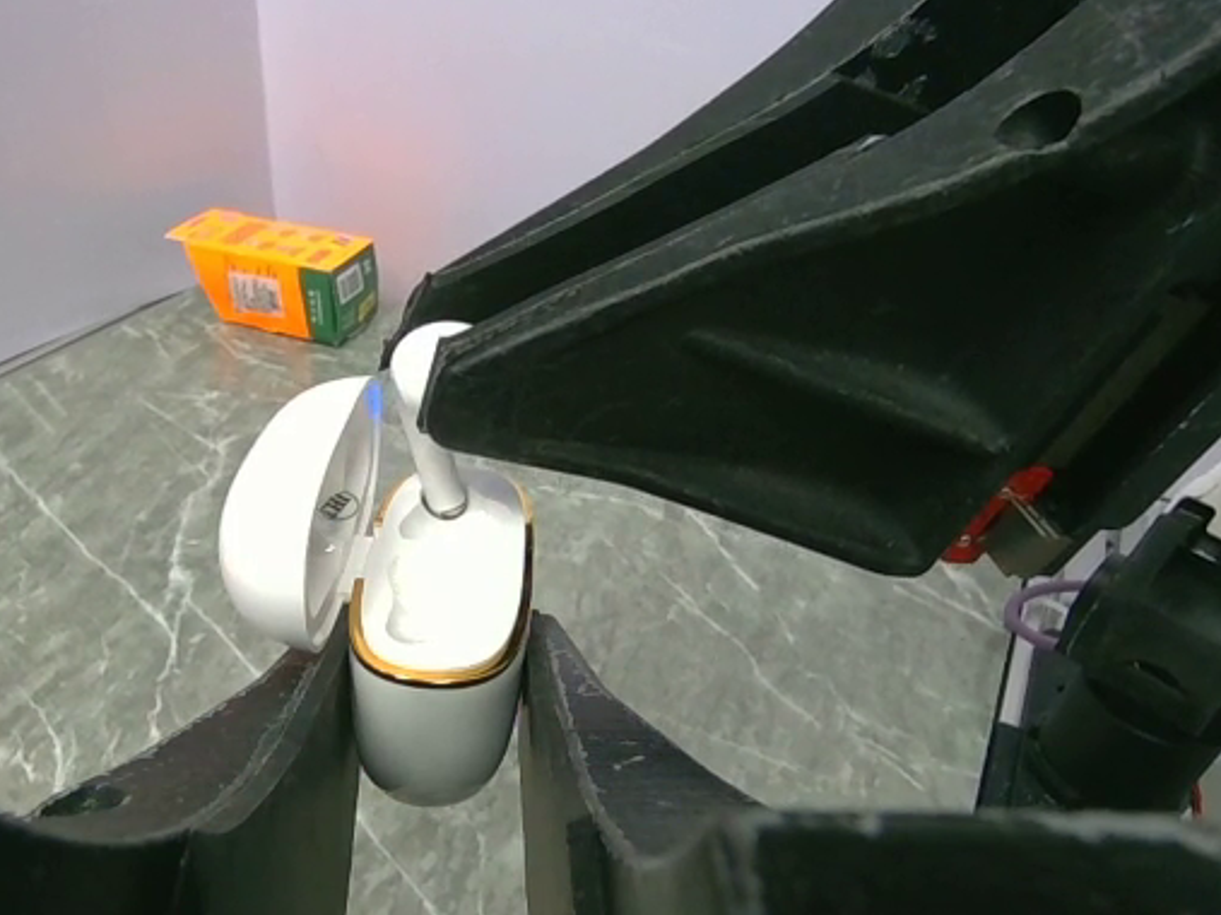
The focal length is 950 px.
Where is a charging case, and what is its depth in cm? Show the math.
Position in the image: (437, 588)
Edge pixels: (275, 416), (514, 721)
Size in pixels = sqrt((514 - 275)^2 + (721 - 416)^2) = 387 px
Physical size: about 5.1 cm
Depth = focal length * physical size / size in pixels = 950 * 5.1 / 387 = 12.5 cm
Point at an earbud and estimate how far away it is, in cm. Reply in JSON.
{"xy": [437, 473], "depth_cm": 13.2}
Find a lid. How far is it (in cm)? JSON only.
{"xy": [304, 490], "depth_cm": 11.6}
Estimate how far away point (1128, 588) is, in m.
0.37
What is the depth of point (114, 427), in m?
0.67
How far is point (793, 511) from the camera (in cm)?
13.9
